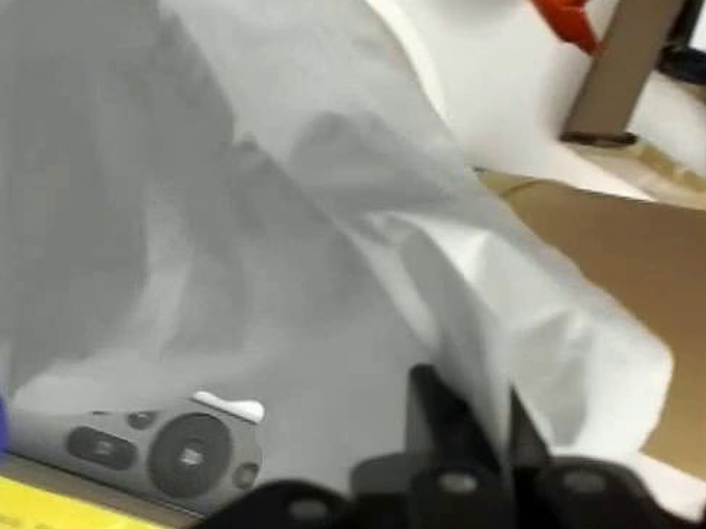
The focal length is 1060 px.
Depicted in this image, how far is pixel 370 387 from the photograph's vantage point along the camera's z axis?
6.73 inches

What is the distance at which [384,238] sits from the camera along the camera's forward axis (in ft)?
0.542

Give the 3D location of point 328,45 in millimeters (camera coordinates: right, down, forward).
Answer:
(-5, -37, 184)

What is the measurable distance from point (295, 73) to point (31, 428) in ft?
0.894

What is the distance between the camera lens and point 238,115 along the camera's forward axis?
173 millimetres

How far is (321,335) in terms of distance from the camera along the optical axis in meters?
0.173

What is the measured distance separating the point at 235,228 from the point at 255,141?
1.5 cm

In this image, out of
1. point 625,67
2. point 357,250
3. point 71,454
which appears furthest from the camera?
point 625,67

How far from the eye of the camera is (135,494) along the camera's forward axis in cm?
43.4

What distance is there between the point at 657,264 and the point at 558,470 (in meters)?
0.244

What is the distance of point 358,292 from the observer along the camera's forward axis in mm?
168

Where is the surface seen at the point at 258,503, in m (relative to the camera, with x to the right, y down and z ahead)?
(-0.011, 0.027, 0.119)

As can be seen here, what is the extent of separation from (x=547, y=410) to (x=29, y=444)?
294mm

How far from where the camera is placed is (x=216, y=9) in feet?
0.592

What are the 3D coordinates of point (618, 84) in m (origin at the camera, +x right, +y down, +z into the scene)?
(0.119, -0.081, 0.498)

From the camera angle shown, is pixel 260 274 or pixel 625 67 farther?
pixel 625 67

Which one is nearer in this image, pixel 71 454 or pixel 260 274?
pixel 260 274

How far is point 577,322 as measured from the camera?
16.6 centimetres

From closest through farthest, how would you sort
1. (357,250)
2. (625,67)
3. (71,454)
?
(357,250), (71,454), (625,67)

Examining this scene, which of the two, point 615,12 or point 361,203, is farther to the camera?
point 615,12

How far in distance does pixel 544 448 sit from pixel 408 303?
0.112 feet

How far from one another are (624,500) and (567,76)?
40.7 centimetres

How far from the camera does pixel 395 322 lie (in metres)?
0.166
